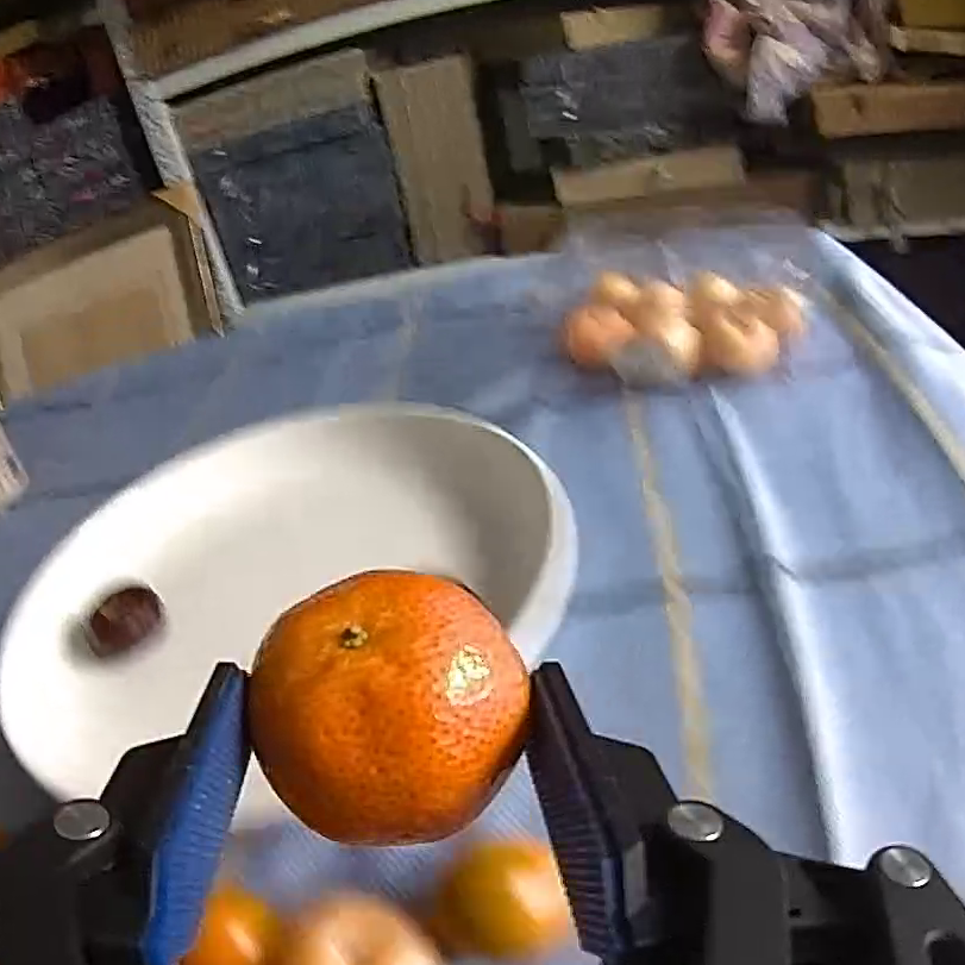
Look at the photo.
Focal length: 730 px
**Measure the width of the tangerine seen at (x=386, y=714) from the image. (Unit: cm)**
4.4cm

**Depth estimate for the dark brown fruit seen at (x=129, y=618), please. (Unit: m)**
0.314m

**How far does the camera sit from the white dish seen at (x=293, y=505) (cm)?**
39.0cm

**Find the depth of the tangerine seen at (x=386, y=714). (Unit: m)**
0.103m

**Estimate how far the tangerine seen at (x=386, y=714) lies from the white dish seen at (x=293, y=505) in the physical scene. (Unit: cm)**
29.2cm

